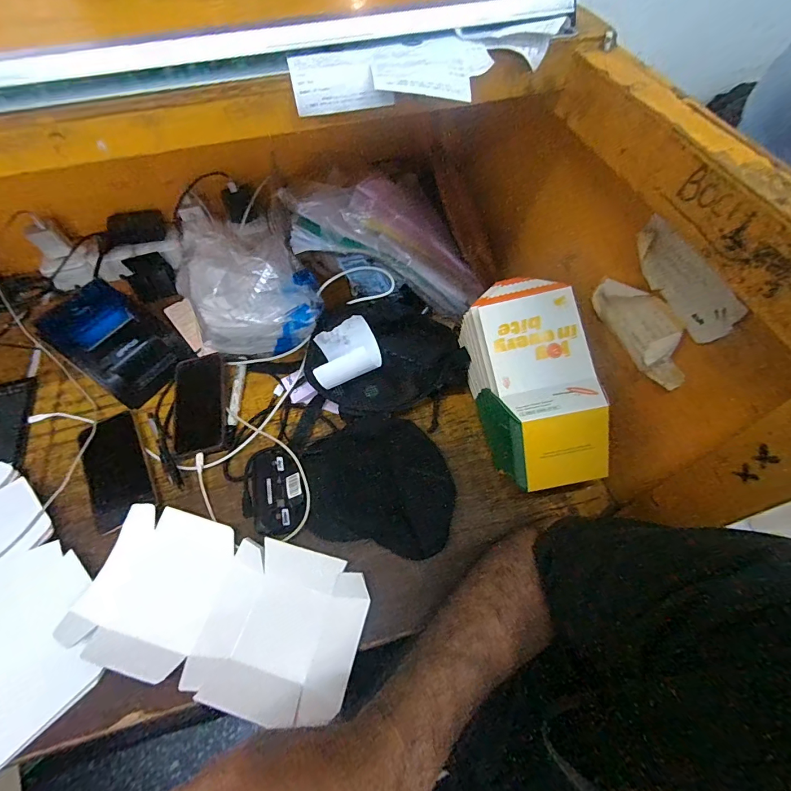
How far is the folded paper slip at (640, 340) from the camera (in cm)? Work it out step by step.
Edge pixels: (605, 278), (684, 381)
Actual size across the view ≈ 13.0 cm
Apparent size = √((684 − 605)² + (381 − 278)²) = 130 px
Focal length ≈ 400 px
Depth = focal length × actual size / apparent size = 400 × 13.0 / 130 = 40.0 cm
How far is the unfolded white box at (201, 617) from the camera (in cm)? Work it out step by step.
Edge pixels: (71, 606), (346, 690)
Actual size across the view ≈ 33.3 cm
Apparent size = √((346 − 71)² + (690 − 606)²) = 288 px
Depth = focal length × actual size / apparent size = 400 × 33.3 / 288 = 46.2 cm
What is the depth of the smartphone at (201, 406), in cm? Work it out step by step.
Edge pixels: (206, 355), (206, 453)
Actual size across the view ≈ 14.8 cm
Apparent size = 453 − 355 = 98 px
Depth = focal length × actual size / apparent size = 400 × 14.8 / 98 = 60.4 cm
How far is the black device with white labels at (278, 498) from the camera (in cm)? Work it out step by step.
Edge pixels: (274, 447), (274, 538)
Actual size across the view ≈ 12.0 cm
Apparent size = 538 − 447 = 91 px
Depth = focal length × actual size / apparent size = 400 × 12.0 / 91 = 52.7 cm
